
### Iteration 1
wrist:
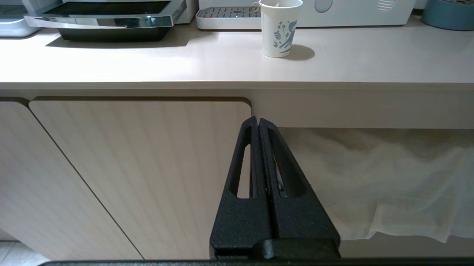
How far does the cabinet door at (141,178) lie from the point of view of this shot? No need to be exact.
Around 56 centimeters
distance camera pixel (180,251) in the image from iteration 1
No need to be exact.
Around 86 centimeters

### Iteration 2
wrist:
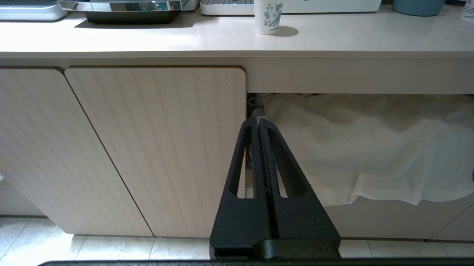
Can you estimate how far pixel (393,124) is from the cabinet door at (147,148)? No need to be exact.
Around 76 centimeters
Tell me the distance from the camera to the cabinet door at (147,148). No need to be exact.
Around 68 centimeters
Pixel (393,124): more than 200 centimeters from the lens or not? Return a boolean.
False
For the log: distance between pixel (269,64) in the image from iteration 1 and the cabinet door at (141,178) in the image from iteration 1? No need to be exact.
Around 39 centimeters

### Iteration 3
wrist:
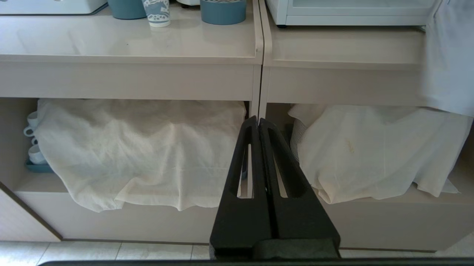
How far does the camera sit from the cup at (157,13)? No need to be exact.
Around 56 centimeters
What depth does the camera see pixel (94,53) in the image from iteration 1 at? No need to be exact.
Around 48 centimeters
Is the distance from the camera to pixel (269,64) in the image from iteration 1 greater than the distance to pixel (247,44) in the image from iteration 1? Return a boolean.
False
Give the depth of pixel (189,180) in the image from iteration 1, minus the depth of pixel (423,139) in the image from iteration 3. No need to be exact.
-13 centimeters
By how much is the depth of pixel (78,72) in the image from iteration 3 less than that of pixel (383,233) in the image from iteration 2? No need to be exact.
54 centimeters
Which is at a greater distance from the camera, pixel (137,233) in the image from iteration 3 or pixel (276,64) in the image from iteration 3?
Pixel (137,233) in the image from iteration 3
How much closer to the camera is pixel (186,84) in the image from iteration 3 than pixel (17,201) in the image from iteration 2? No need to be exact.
62 centimeters
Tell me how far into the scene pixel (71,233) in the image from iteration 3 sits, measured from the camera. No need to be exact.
Around 101 centimeters
